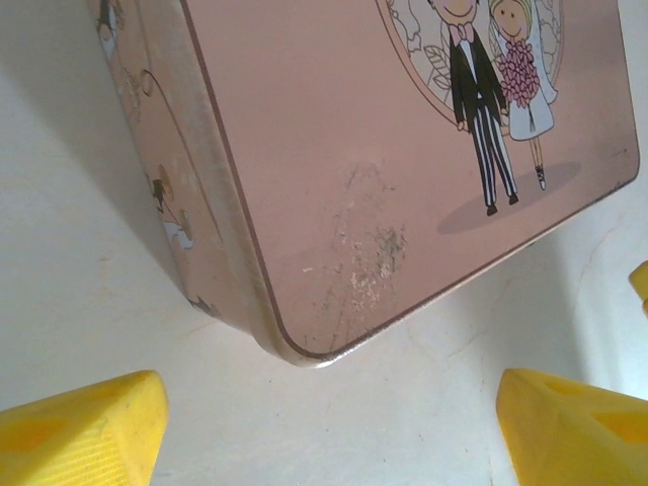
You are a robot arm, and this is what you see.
**What's the approach-axis offset to the pink box seen at (334, 122) from the fingertips in centimeters?**
4.2

**What planar nudge makes the fingers point straight at the pink box seen at (334, 122) in centimeters?**
0.1 to the right; 5.5 up

